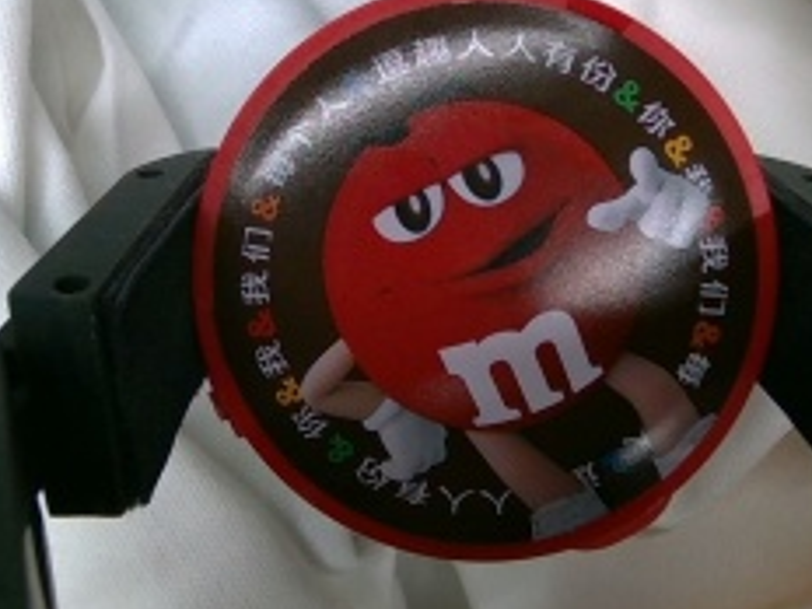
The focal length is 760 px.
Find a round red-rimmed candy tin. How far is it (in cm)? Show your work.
Position in the image: (488, 222)
Edge pixels: (197, 271), (775, 271)
Apparent span = 775 - 197 = 578 px
Real span: about 5.7 cm
Depth = focal length * real span / apparent span = 760 * 5.7 / 578 = 7.5 cm
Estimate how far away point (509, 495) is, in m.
0.07
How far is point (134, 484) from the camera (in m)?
0.07
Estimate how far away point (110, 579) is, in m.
0.12
